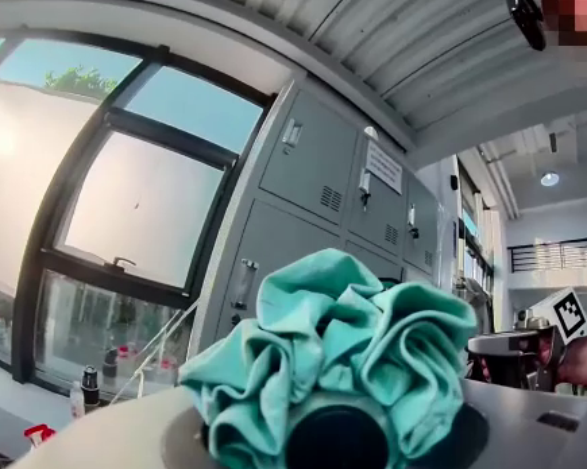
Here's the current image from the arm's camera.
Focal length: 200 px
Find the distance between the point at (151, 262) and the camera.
97.6 centimetres
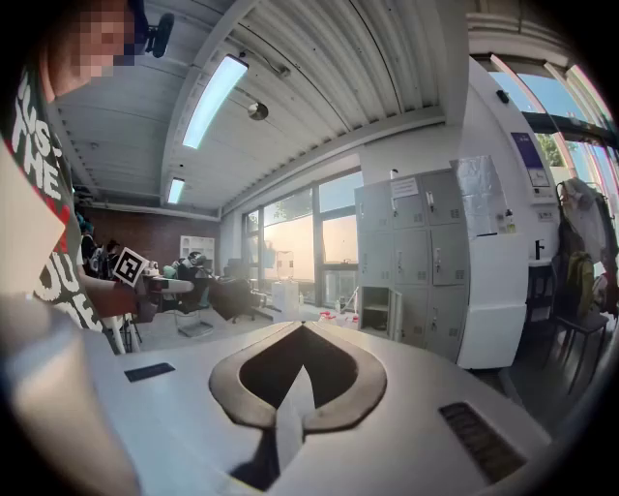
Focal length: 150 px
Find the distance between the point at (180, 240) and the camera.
334.3 centimetres
